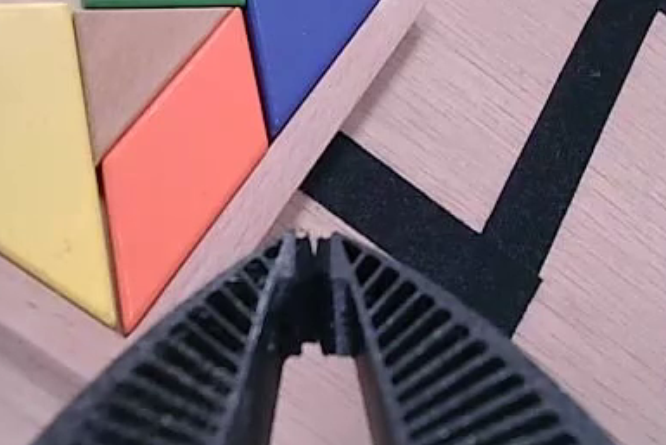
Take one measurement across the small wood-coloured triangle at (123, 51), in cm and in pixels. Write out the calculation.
Real size ≈ 2.4 cm
Edge pixels: (79, 12), (163, 87)
Size in the image = √((163 − 79)² + (87 − 12)²) = 113 px
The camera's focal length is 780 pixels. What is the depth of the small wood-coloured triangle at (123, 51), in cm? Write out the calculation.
Distance from the camera = focal length × real size ÷ size in the image = 780 × 2.4 ÷ 113 = 16.6 cm
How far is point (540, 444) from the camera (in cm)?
8.4
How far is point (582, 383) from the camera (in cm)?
19.3
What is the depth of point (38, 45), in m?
0.163
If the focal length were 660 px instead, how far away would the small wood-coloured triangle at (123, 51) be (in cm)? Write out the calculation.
Distance from the camera = focal length × real size ÷ size in the image = 660 × 2.4 ÷ 113 = 14.0 cm
